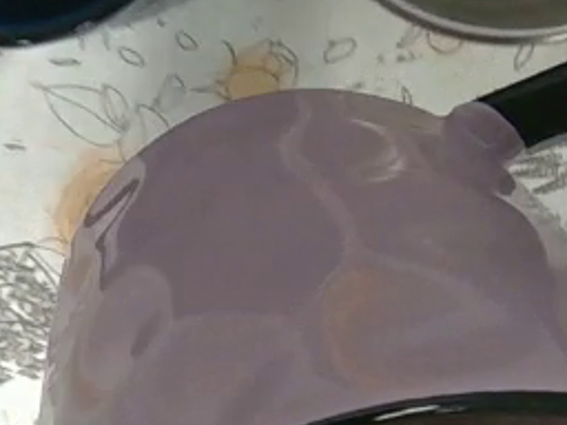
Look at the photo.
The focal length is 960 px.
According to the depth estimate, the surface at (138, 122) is 10.6 inches from the camera.
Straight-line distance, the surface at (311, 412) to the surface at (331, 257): 1.0 inches.
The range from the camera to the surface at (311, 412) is 3.5 inches.
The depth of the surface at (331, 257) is 4.3 inches.
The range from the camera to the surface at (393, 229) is 4.5 inches.
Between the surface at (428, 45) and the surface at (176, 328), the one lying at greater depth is the surface at (428, 45).
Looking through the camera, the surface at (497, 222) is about 4.8 inches away.
